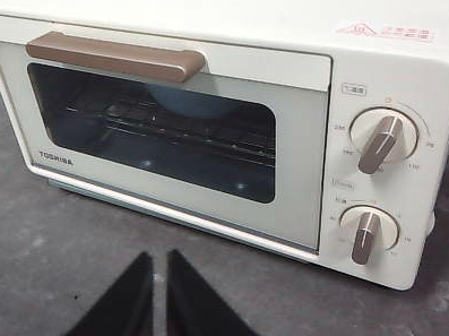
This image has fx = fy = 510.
Which way across the photo must the knob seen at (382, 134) be dragged so that it reaches the handle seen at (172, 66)? Answer right or left. left
For moving the handle to the knob, state the direction in the image: up or down. down
Based on the photo, is the knob too wide to grip with fingers that open to 20 millimetres? Return a boolean. true
